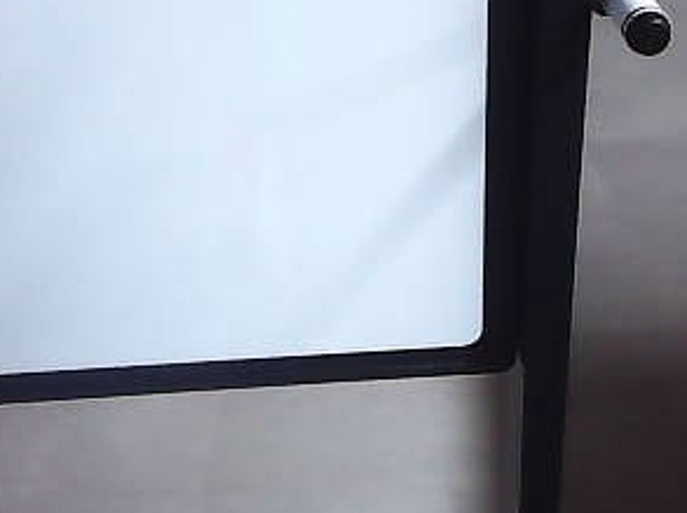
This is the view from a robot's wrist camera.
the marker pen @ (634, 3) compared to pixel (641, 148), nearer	the marker pen @ (634, 3)
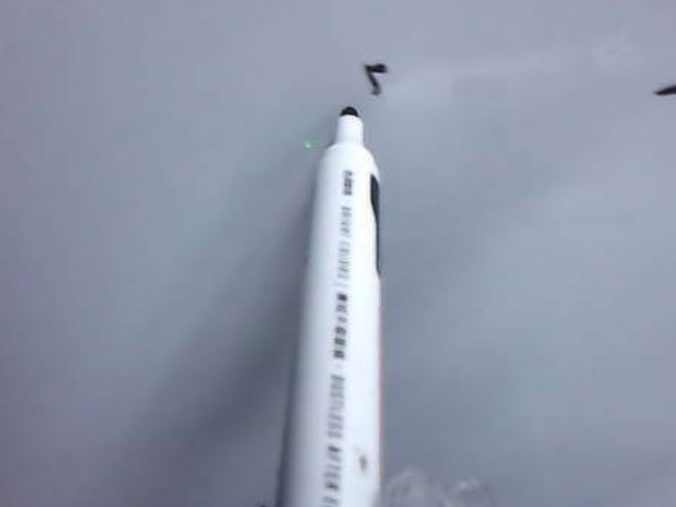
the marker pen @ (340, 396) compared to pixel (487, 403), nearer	the marker pen @ (340, 396)
